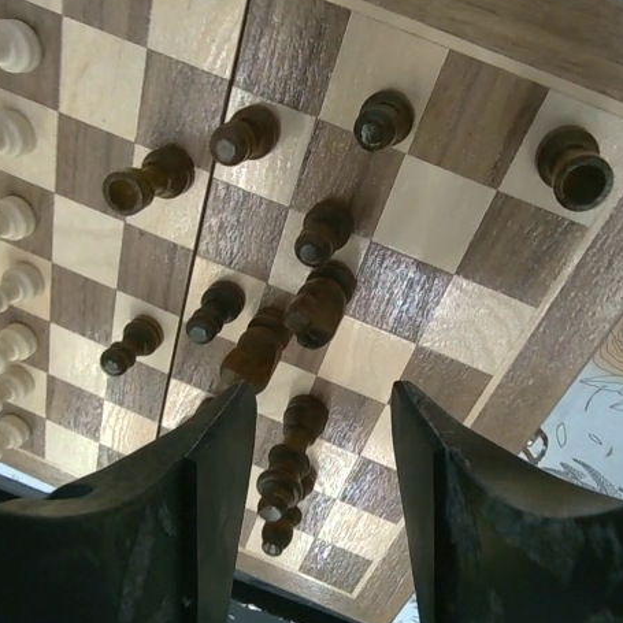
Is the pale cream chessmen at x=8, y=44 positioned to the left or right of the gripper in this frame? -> left
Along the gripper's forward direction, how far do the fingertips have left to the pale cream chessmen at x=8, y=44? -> approximately 9.1 centimetres
